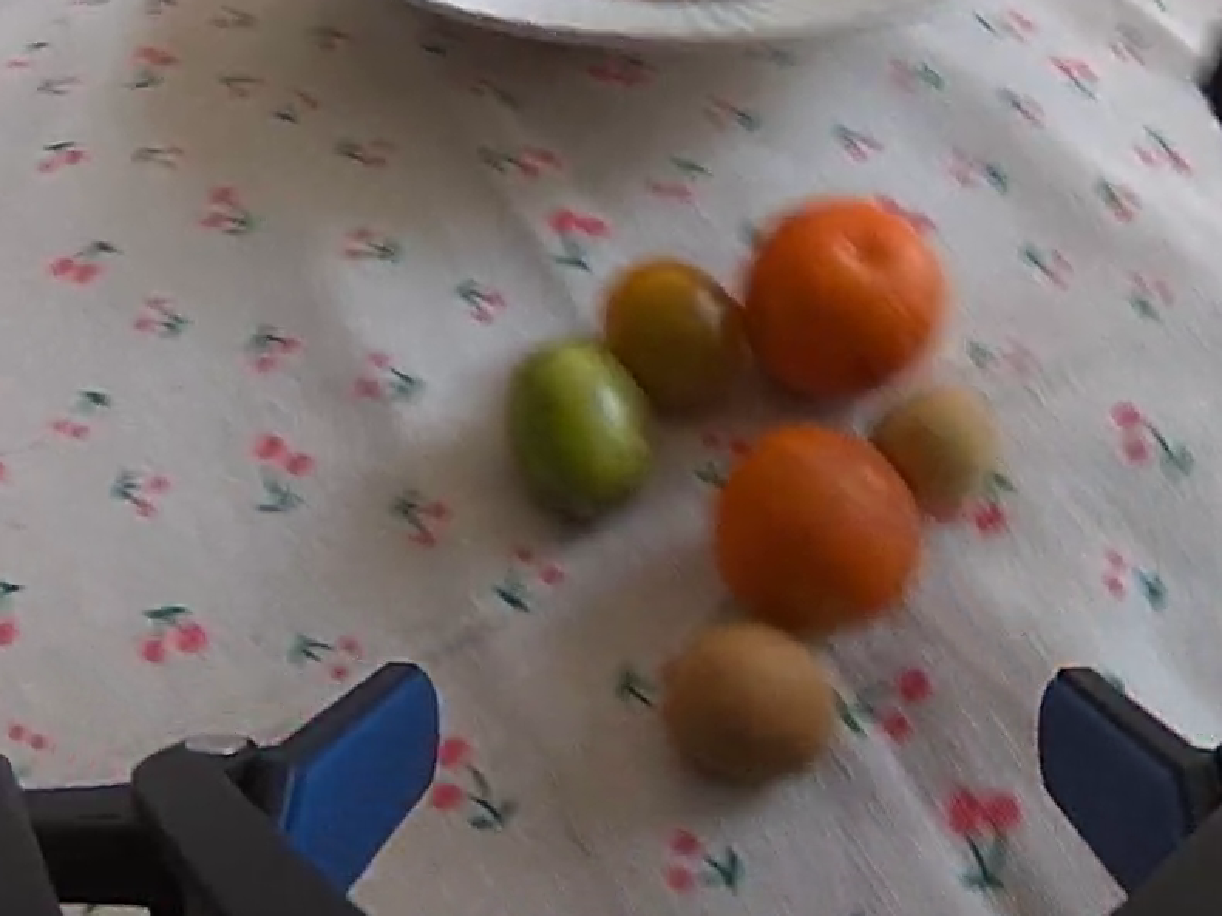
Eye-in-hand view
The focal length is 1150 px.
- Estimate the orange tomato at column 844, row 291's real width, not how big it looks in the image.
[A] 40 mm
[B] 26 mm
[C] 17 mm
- A
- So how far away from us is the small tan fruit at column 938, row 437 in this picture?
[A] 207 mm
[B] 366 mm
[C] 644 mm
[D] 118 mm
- A
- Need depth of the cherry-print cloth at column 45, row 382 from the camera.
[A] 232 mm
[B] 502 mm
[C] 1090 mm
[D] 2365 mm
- A
